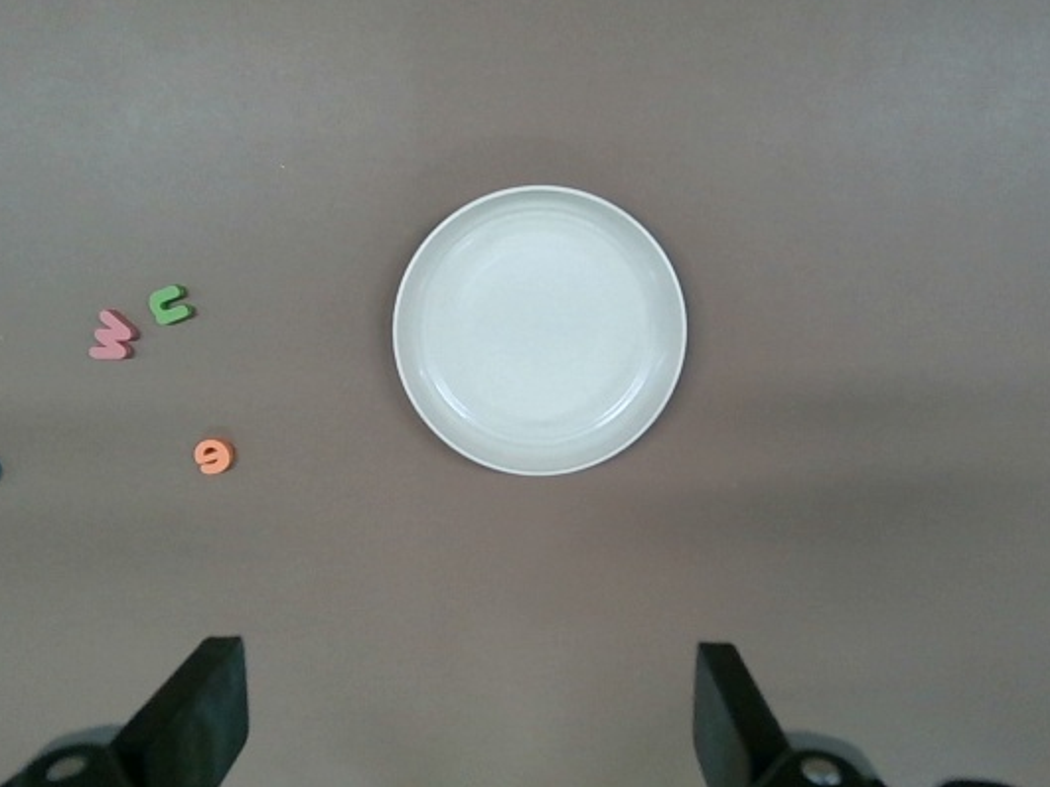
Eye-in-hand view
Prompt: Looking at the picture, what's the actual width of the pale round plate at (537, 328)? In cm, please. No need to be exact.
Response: 20 centimetres

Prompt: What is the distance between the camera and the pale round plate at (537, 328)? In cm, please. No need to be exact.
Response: 54 centimetres

